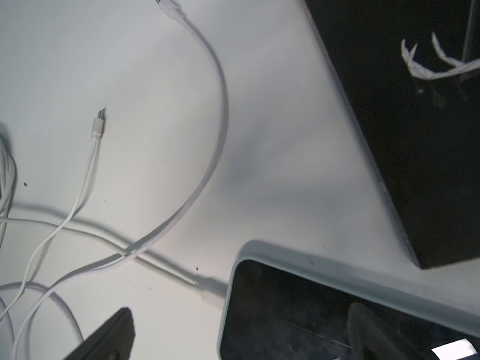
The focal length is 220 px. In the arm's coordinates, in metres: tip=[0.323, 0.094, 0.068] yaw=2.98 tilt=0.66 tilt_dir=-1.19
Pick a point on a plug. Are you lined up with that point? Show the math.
Plug: at (209, 287)
Where the gripper would land if it went straight down: (266, 277)
Offset right in the picture ≈ -0.043 m
Offset up in the picture ≈ -0.012 m
Picture right, in the arm's axes = (cos(yaw), sin(yaw)) = (cos(2.98), sin(2.98)) = (-0.987, 0.161)
Picture up, in the arm's axes = (-sin(yaw), cos(yaw)) = (-0.161, -0.987)
Move = offset right · picture right + offset up · picture up = -0.043 · (-0.987, 0.161) + (-0.012) · (-0.161, -0.987) = (0.044, 0.005) m
Goal = tip + move = (0.323, 0.094) + (0.044, 0.005) = (0.367, 0.099) m
Length of the move = √(0.044² + 0.005²) = 0.044 m
Lined up (within 0.02 m)? 0.044 ≥ 0.02, so no
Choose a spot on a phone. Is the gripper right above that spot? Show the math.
Phone: at (291, 308)
Where the gripper would land if it went straight down: (266, 277)
Offset right in the picture ≈ 0.017 m
Offset up in the picture ≈ -0.016 m
Picture right, in the arm's axes = (cos(yaw), sin(yaw)) = (cos(2.98), sin(2.98)) = (-0.987, 0.161)
Picture up, in the arm's axes = (-sin(yaw), cos(yaw)) = (-0.161, -0.987)
Move = offset right · picture right + offset up · picture up = 0.017 · (-0.987, 0.161) + (-0.016) · (-0.161, -0.987) = (-0.014, 0.019) m
Goal = tip + move = (0.323, 0.094) + (-0.014, 0.019) = (0.309, 0.113) m
Length of the move = √((-0.014)² + 0.019²) = 0.024 m
Lined up (within 0.02 m)? 0.024 ≥ 0.02, so no
